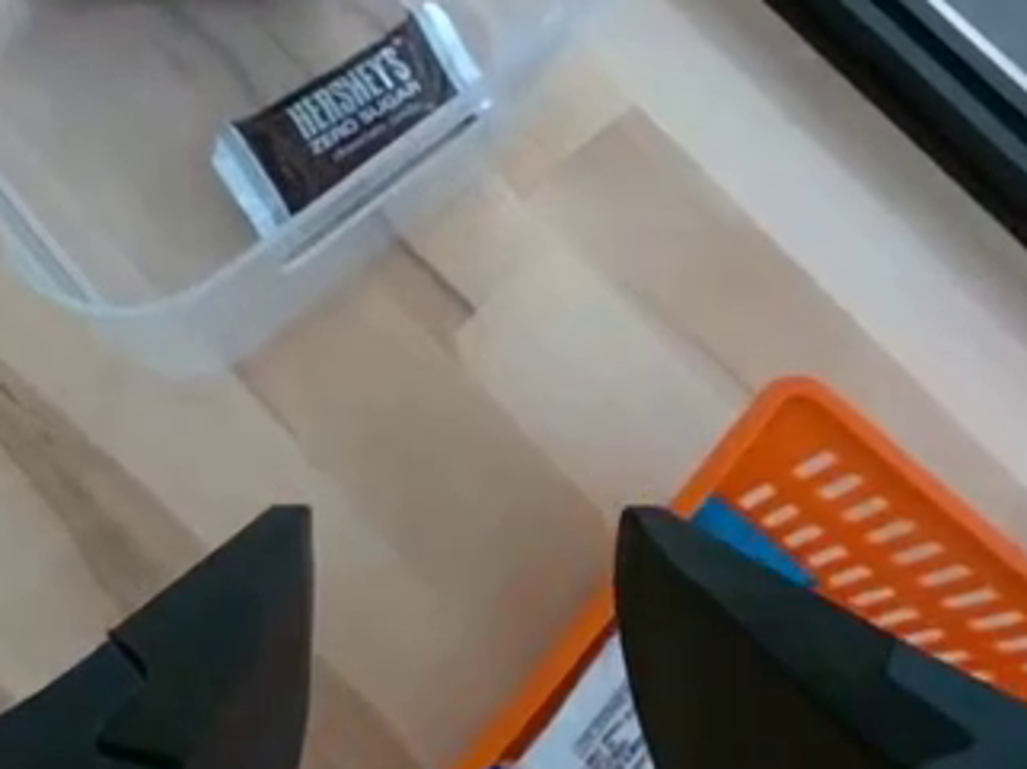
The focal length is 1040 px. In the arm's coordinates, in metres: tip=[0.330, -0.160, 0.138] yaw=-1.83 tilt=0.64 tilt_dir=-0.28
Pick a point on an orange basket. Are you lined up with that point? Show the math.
Orange basket: at (945, 588)
Going straight down, the gripper lands at: (429, 640)
Gap right in the picture ~ 0.109 m
Gap up in the picture ~ 0.009 m
Picture right, in the arm's axes = (cos(yaw), sin(yaw)) = (cos(-1.83), sin(-1.83)) = (-0.256, -0.967)
Picture up, in the arm's axes = (-sin(yaw), cos(yaw)) = (0.967, -0.256)
Move = gap right * picture right + gap up * picture up = 0.109 * (-0.256, -0.967) + 0.009 * (0.967, -0.256) = (-0.019, -0.108) m
Target = tip + move = (0.330, -0.160) + (-0.019, -0.108) = (0.311, -0.268) m
Distance to move = sqrt((-0.019)**2 + (-0.108)**2) = 0.110 m
Lined up (within 0.02 m)? 0.110 >= 0.02, so no
